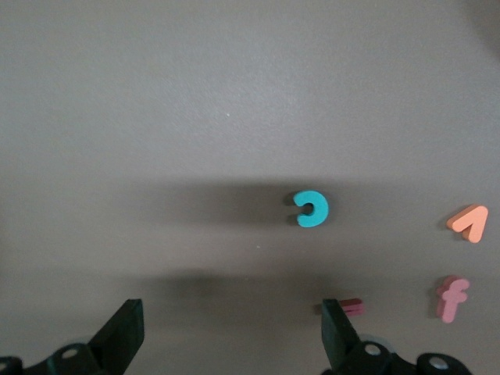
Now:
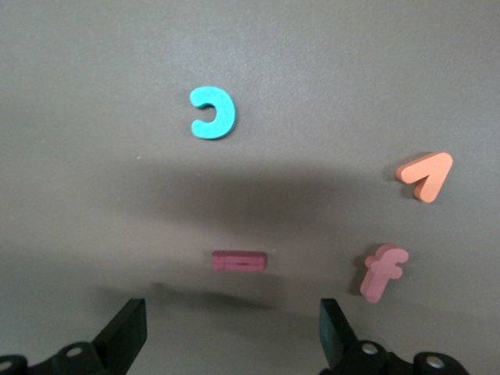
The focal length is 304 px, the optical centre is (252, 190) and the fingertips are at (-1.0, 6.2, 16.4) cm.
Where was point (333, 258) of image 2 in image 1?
[411, 293]
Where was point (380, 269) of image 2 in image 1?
[449, 296]
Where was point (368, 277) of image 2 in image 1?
[441, 304]
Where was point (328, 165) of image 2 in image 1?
[397, 228]
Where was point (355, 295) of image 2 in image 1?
[433, 318]
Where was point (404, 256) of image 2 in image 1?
[466, 284]
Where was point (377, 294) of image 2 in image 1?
[451, 316]
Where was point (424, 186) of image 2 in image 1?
[470, 231]
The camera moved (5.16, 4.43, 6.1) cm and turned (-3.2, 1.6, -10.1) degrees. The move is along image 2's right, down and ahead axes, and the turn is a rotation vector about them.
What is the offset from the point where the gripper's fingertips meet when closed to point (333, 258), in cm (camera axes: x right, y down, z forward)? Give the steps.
Match in image 1: (411, 293)
Lens distortion: small
Corrected for the turn = (411, 293) rotated by (3.2, -1.6, 10.1) degrees = (379, 298)
Disparity in x = 379 - 333 = 46 px
Pixels from centre = 379 - 252 = 127 px
Depth = (focal length * move right - pixels from centre * move ahead) / disparity = (304 * 5.16 - 127 * 6.1) / 46 = (1568.64 - 774.7) / 46 = 793.94 / 46 = 17.3 cm
Right of the camera = (x - centre x) * depth / focal length = (333 - 252) * 17.3 / 304 = 4.6 cm
Down from the camera = (y - centre y) * depth / focal length = (258 - 190) * 17.3 / 304 = 3.9 cm
From the fingertips = (right, down, depth) - fingertips = (4.6, 3.9, 17.3) - (-1.0, 6.2, 16.4) = (5.6, -2.3, 0.9) cm
Between the fingers? no
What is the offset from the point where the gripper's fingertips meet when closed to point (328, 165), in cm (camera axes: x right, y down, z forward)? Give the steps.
Match in image 1: (397, 228)
Lens distortion: small
Corrected for the turn = (397, 228) rotated by (3.2, -1.6, 10.1) degrees = (378, 234)
Disparity in y = 234 - 165 = 69 px
Pixels from centre = 234 - 190 = 44 px
Depth = (focal length * move down - pixels from centre * move ahead) / disparity = (304 * 4.43 - 44 * 6.1) / 69 = (1346.72 - 268.4) / 69 = 1078.32 / 69 = 15.6 cm
Right of the camera = (x - centre x) * depth / focal length = (328 - 252) * 15.6 / 304 = 3.9 cm
Down from the camera = (y - centre y) * depth / focal length = (165 - 190) * 15.6 / 304 = -1.3 cm
From the fingertips = (right, down, depth) - fingertips = (3.9, -1.3, 15.6) - (-1.0, 6.2, 16.4) = (4.9, -7.5, -0.8) cm
Between the fingers? no
